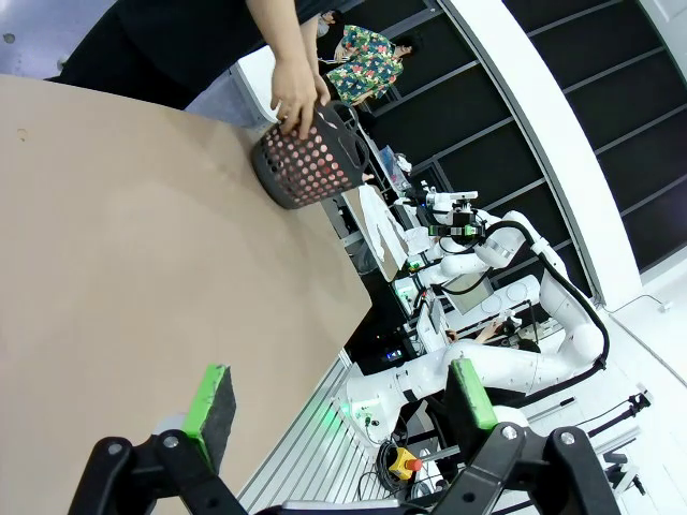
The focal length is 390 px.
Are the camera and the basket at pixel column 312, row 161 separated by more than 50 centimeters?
Yes.
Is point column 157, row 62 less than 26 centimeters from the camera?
No.
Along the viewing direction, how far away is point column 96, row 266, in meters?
The depth is 0.372 meters.
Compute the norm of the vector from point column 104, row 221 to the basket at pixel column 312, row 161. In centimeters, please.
Close to 49.2 centimeters.
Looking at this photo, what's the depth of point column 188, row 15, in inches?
Around 21.2 inches.
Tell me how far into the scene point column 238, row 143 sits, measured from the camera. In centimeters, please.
Approximately 85.8 centimeters.
